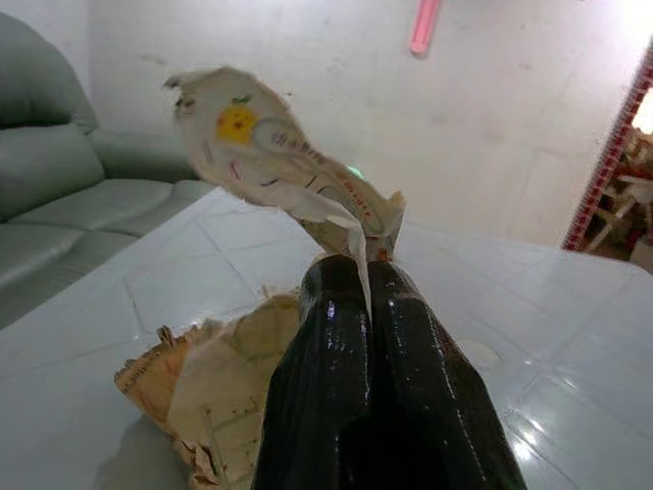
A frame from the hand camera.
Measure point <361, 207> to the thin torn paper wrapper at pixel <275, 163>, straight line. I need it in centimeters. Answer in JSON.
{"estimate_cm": 2.5}
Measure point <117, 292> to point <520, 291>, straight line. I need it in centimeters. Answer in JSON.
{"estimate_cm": 49.4}
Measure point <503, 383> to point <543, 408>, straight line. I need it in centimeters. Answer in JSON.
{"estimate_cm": 3.5}
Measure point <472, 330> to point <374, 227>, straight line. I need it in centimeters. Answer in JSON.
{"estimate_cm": 37.4}
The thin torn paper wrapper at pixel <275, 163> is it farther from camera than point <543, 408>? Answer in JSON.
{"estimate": false}
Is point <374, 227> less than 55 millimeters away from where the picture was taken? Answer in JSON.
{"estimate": false}
